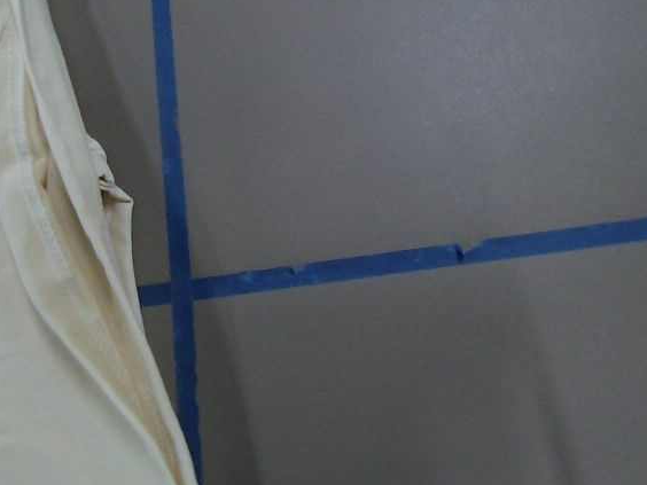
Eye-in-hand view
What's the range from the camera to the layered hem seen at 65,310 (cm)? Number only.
23.5

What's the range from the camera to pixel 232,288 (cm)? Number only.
24.5

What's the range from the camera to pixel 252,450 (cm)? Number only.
23.0

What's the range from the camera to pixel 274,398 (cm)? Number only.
23.3

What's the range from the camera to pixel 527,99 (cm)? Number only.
24.6

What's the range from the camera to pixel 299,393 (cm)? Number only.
23.2

